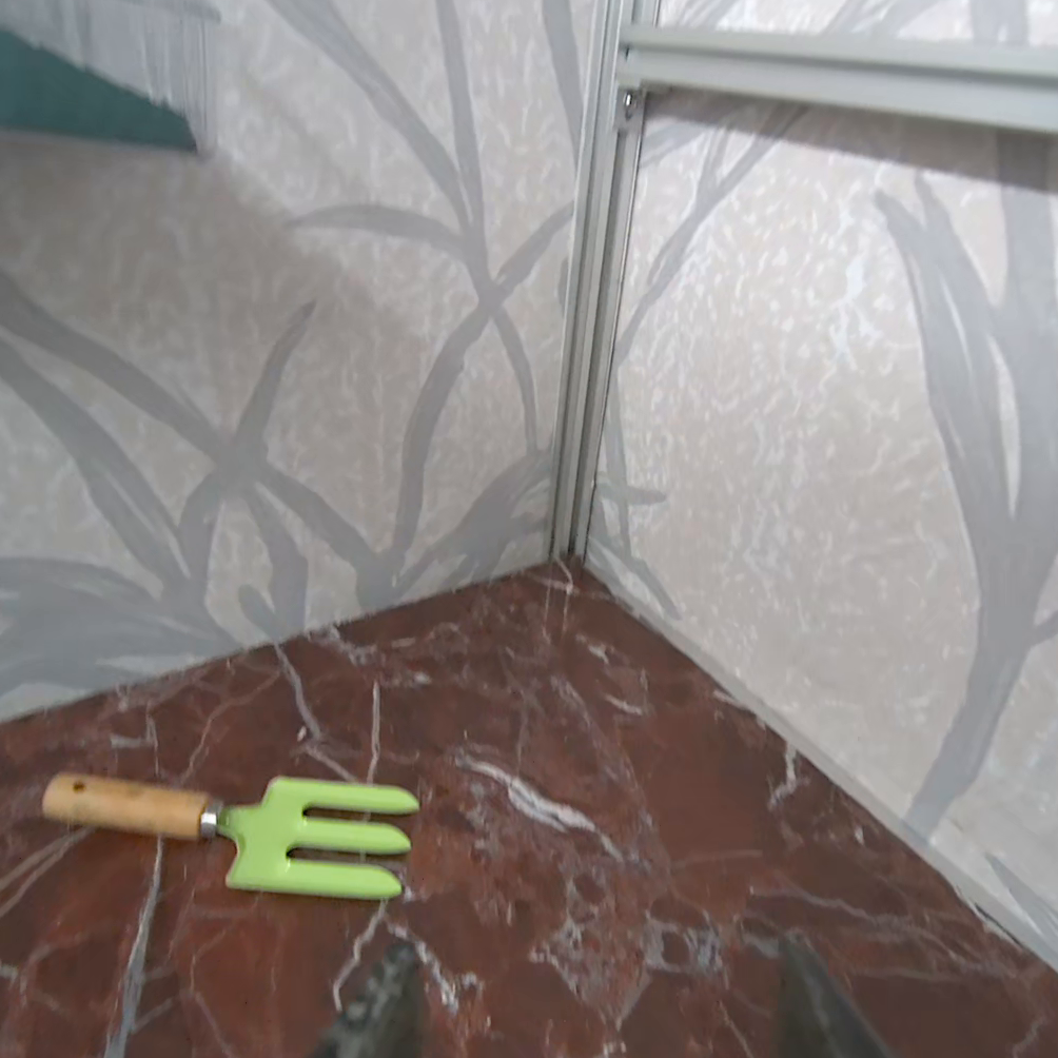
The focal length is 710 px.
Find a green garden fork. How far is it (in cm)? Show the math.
Position in the image: (270, 829)
Opposite edges: (47, 817), (410, 845)
Size in the image = √((410 − 47)² + (845 − 817)²) = 364 px
Real size ≈ 18.8 cm
Depth = focal length × real size ÷ size in the image = 710 × 18.8 ÷ 364 = 36.7 cm
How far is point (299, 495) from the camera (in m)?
0.544
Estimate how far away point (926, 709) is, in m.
0.467
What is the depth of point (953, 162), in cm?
38.5
